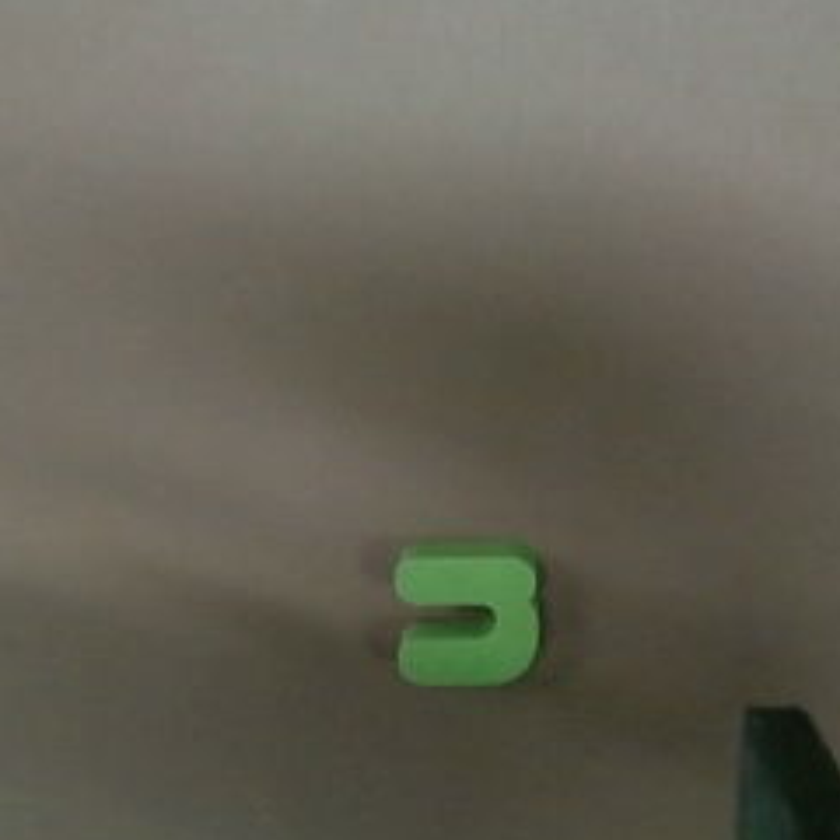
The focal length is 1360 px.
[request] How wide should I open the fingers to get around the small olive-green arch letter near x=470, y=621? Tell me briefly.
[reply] Roughly 24 mm.
